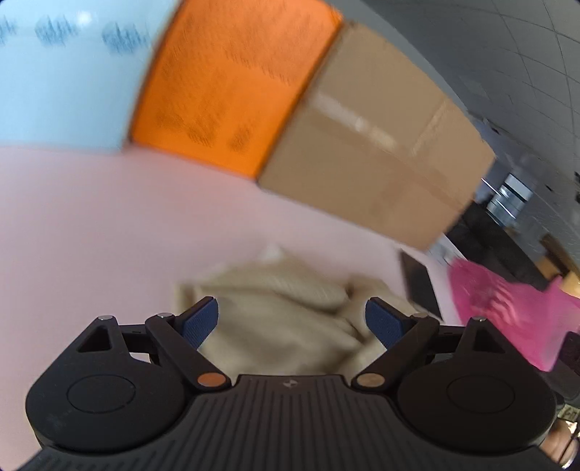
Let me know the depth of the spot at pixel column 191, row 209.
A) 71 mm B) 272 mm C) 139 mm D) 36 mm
B
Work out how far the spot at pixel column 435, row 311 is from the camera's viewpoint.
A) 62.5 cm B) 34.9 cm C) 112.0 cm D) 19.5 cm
B
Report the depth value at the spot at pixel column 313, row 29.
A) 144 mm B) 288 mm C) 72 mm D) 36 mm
B
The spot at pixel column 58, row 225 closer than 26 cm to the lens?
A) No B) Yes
B
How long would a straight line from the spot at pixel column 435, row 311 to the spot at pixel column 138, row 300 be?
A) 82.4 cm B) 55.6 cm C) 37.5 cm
C
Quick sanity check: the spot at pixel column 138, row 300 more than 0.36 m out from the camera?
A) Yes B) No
B
